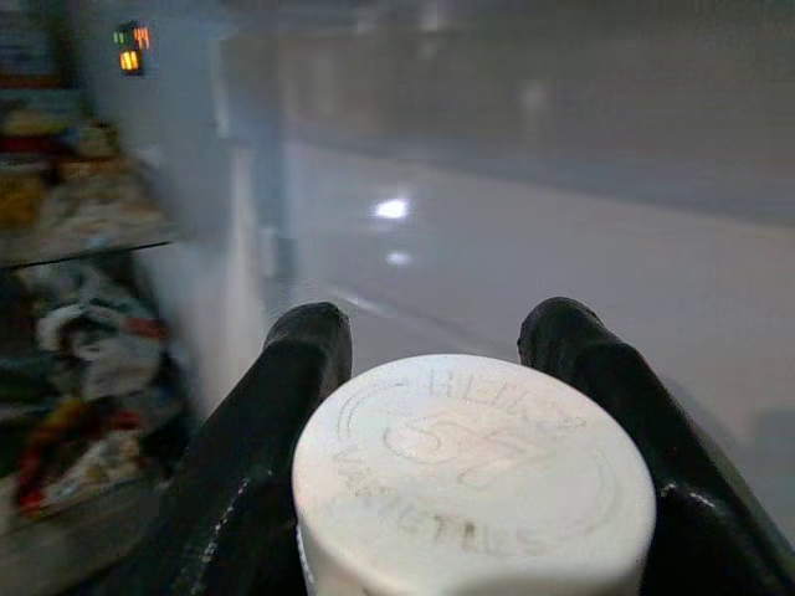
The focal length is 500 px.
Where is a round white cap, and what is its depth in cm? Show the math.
Pixel: (454, 474)
Edges: (293, 475), (647, 475)
Size in pixels = 647 - 293 = 354 px
Real size ≈ 4.0 cm
Depth = focal length · real size / size in pixels = 500 · 4.0 / 354 = 5.6 cm
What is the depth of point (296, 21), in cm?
27.2
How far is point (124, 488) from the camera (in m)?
0.541
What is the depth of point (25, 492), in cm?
47.8
